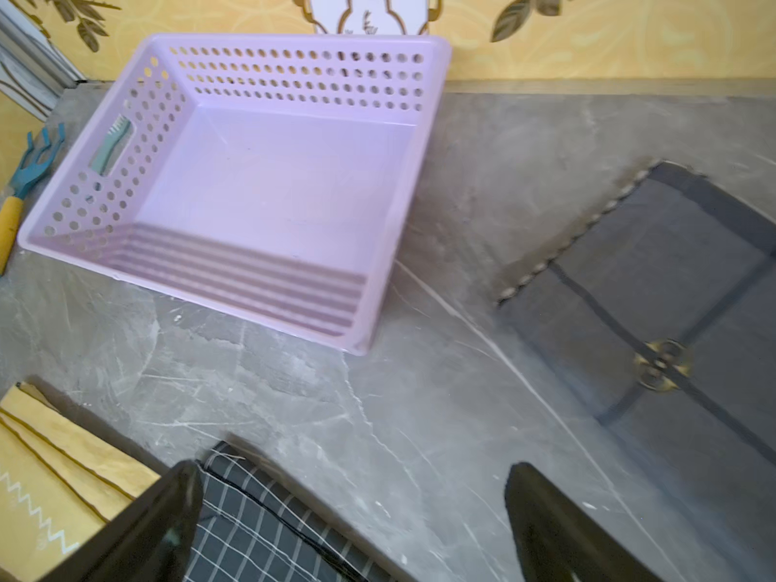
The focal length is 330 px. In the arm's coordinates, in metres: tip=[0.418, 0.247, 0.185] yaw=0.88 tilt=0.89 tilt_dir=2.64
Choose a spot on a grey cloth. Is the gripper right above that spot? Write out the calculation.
Grey cloth: at (685, 271)
Where the gripper would land: (394, 459)
Gap right in the image ≈ 0.229 m
Gap up in the image ≈ 0.126 m
Image right, in the arm's axes = (cos(yaw), sin(yaw)) = (cos(0.88), sin(0.88)) = (0.637, 0.771)
Image up, in the arm's axes = (-sin(yaw), cos(yaw)) = (-0.771, 0.637)
Move = gap right × image right + gap up × image up = 0.229 × (0.637, 0.771) + 0.126 × (-0.771, 0.637) = (0.049, 0.257) m
New position = tip + move = (0.418, 0.247) + (0.049, 0.257) = (0.467, 0.504) m
Distance to move = √(0.049² + 0.257²) = 0.262 m
Lined up (within 0.02 m)? 0.262 ≥ 0.02, so no
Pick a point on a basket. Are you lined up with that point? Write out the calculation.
Basket: at (245, 209)
Where the gripper would land: (394, 459)
Gap right in the image ≈ -0.149 m
Gap up in the image ≈ 0.229 m
Image right, in the arm's axes = (cos(yaw), sin(yaw)) = (cos(0.88), sin(0.88)) = (0.637, 0.771)
Image up, in the arm's axes = (-sin(yaw), cos(yaw)) = (-0.771, 0.637)
Move = gap right × image right + gap up × image up = -0.149 × (0.637, 0.771) + 0.229 × (-0.771, 0.637) = (-0.271, 0.031) m
New position = tip + move = (0.418, 0.247) + (-0.271, 0.031) = (0.147, 0.278) m
Distance to move = √((-0.271)² + 0.031²) = 0.273 m
Lined up (within 0.02 m)? 0.273 ≥ 0.02, so no
